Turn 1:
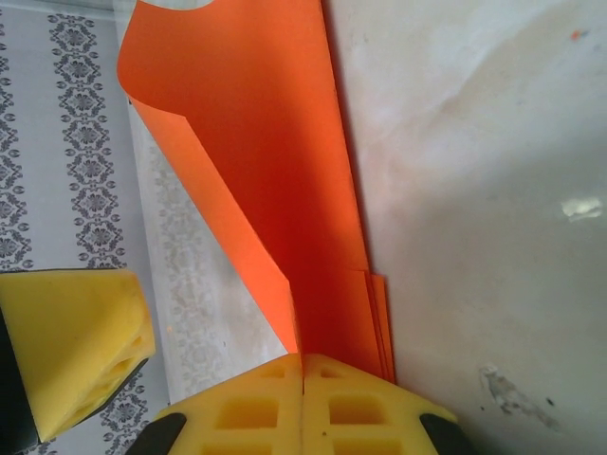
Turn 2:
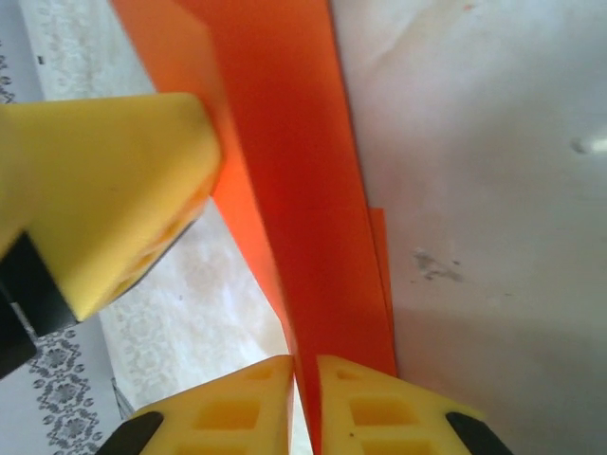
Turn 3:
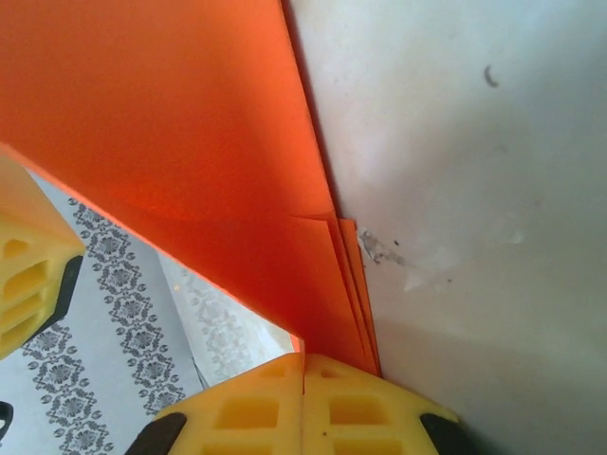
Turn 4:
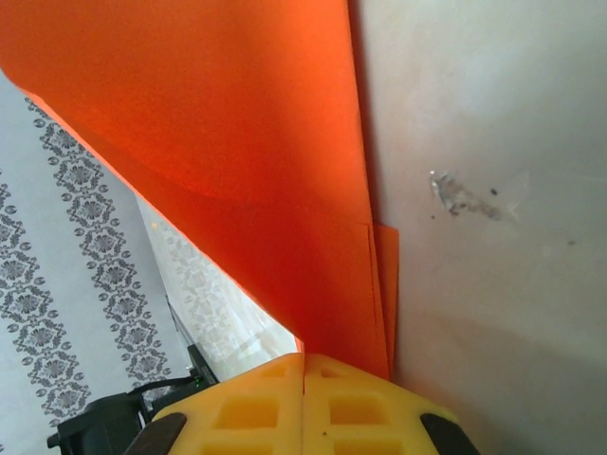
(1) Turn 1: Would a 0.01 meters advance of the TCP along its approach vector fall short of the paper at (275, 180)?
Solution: yes
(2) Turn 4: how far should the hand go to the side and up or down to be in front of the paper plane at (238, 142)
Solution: 0.015 meters to the left, then 0.054 meters up
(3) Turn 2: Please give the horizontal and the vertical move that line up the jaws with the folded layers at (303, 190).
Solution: 0.001 meters to the left, then 0.043 meters up
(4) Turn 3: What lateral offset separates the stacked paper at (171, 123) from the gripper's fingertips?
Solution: 0.025 meters to the left
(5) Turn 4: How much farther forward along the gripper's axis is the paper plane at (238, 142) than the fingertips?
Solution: 0.013 meters
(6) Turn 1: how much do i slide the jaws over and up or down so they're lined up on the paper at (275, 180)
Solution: 0.008 meters to the left, then 0.042 meters up
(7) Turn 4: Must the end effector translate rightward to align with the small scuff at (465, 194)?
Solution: yes
